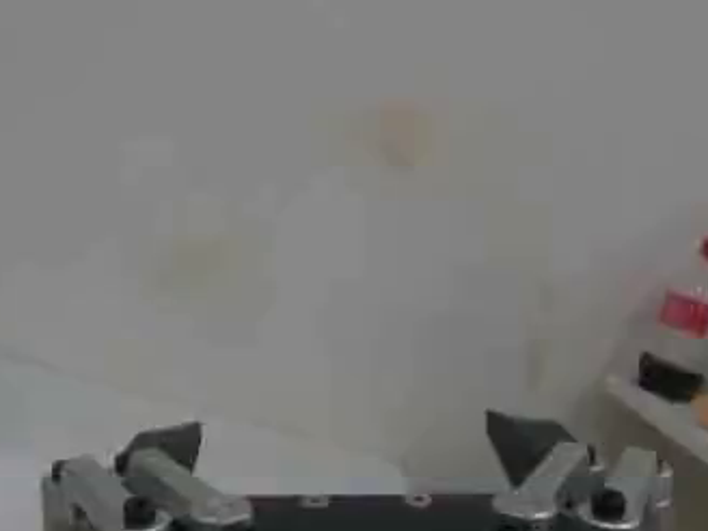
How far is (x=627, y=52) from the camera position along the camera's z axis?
0.700 meters

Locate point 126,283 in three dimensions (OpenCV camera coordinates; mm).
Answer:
(-219, 18, 664)

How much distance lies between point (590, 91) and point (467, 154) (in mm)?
137

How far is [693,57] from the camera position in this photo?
71.3 centimetres

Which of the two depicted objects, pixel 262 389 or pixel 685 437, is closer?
pixel 685 437

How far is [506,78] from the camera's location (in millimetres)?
685

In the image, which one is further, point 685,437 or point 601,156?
point 601,156

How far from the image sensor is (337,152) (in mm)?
672

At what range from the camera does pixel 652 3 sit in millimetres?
695

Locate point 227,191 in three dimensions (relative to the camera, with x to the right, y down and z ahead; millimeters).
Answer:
(-120, -70, 662)

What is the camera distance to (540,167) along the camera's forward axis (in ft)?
2.324

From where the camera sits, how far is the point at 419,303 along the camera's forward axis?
71.6 cm

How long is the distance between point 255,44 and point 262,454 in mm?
376

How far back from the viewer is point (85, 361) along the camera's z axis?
26.45 inches

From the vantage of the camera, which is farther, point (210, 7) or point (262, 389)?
point (262, 389)

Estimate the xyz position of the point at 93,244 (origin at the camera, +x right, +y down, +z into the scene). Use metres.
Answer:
(-0.246, -0.019, 0.652)

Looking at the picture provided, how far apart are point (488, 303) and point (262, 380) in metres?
0.243

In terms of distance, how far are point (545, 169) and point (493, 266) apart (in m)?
0.109

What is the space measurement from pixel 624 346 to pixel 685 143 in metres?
0.217

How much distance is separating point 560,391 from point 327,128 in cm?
37.0

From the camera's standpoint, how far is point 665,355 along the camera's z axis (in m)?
0.720
